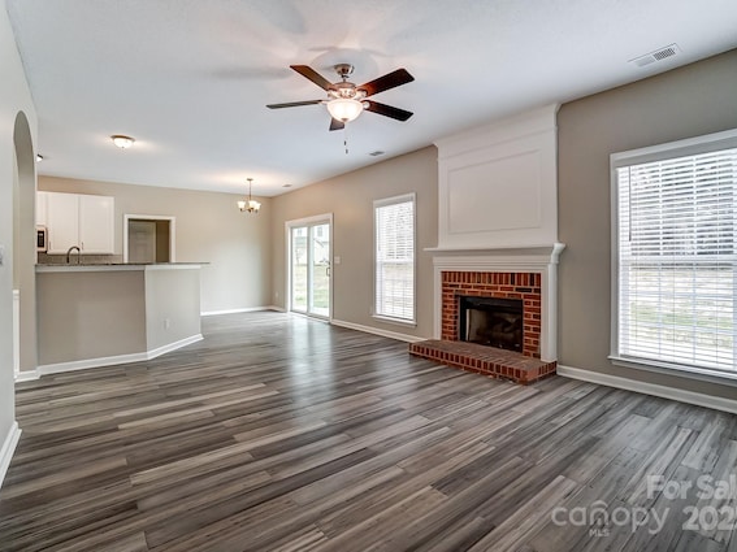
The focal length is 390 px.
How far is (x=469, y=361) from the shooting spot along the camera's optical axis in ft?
13.8

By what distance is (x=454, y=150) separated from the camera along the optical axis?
198 inches

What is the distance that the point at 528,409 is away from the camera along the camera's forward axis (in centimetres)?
313

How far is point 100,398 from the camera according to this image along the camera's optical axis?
11.2 feet

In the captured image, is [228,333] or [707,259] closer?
[707,259]

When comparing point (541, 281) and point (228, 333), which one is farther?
point (228, 333)

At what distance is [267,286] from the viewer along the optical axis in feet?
31.7

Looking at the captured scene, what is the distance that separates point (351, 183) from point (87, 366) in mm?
4670

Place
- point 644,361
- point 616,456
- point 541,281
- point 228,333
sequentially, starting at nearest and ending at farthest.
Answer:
point 616,456, point 644,361, point 541,281, point 228,333

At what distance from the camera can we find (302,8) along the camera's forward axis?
2479 millimetres

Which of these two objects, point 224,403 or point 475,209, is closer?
point 224,403

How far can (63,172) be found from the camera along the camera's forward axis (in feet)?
22.4

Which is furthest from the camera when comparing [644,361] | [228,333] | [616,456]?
[228,333]

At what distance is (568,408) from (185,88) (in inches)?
171

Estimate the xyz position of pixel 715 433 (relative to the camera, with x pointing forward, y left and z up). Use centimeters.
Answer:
(272, -238, -108)

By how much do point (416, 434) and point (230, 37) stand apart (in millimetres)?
3073

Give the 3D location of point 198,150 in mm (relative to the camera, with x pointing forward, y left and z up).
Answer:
(5586, 2425, 1798)

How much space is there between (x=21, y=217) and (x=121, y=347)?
5.52 feet

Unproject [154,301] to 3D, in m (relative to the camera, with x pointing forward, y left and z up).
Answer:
(4.87, 2.67, -0.32)

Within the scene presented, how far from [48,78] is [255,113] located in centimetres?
176

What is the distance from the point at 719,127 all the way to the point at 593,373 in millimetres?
2315

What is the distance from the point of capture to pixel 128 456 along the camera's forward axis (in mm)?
2391

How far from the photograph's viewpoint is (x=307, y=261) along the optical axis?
27.8 feet
